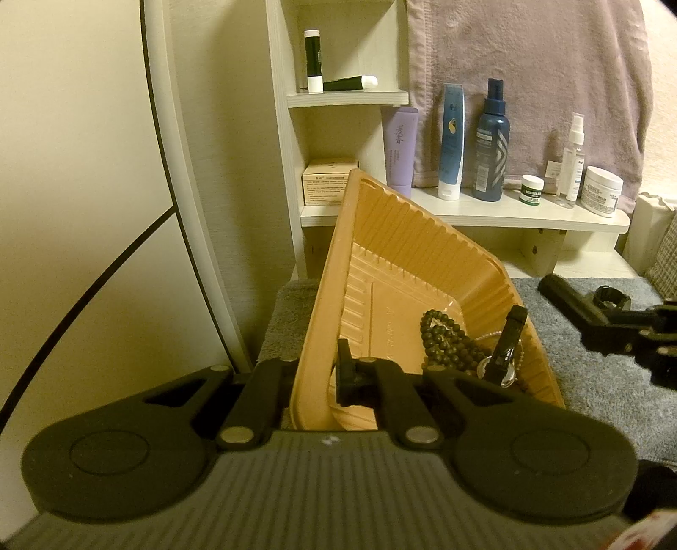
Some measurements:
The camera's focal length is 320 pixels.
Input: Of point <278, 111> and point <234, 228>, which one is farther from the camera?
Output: Probably point <234, 228>.
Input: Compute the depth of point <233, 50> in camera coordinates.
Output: The depth is 13.0in.
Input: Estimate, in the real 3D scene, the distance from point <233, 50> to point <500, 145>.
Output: approx 14.3in
